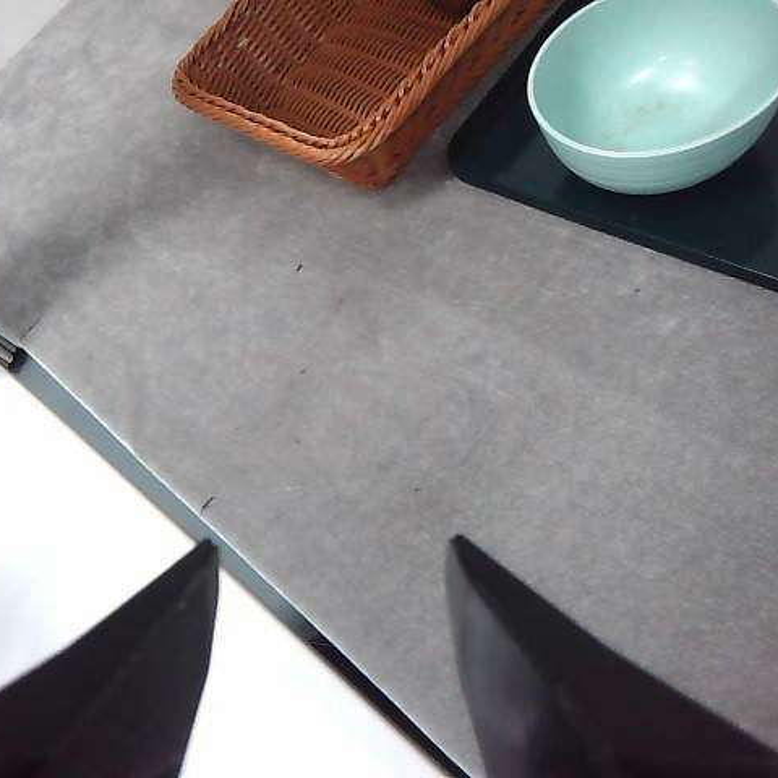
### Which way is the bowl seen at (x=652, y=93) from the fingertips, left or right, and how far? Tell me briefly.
Estimate: 17.7 centimetres right.

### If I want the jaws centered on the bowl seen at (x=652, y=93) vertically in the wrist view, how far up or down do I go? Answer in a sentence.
Move 7.7 centimetres up.

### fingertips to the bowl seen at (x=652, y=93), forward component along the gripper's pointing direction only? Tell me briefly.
Around 33.0 centimetres to go.

